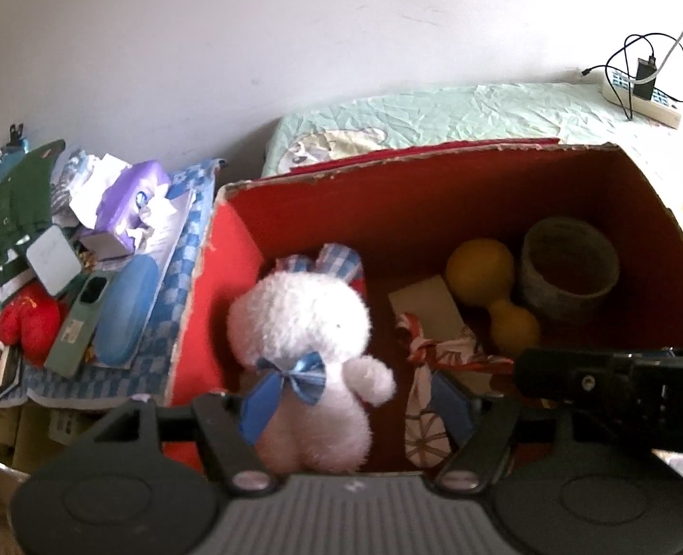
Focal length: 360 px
what depth is the spot at pixel (489, 99) at
(in mm) Reply in plain English. It's about 467mm away.
Is the brown woven pot at (569, 269) at less than 400mm from the camera? Yes
Of the red cardboard box at (232, 278) and the white plush rabbit at (309, 336), which is a longer way from the camera? Reply in plain English. The red cardboard box, I'd say.
Depth to the purple tissue box at (127, 202), please. (in mm) Reply in plain English. I'd say 425mm.
If I drew a straight line from the white plush rabbit at (309, 336) to the purple tissue box at (127, 202), how long would it be? (in mm) Reply in plain English. That's roughly 405mm.
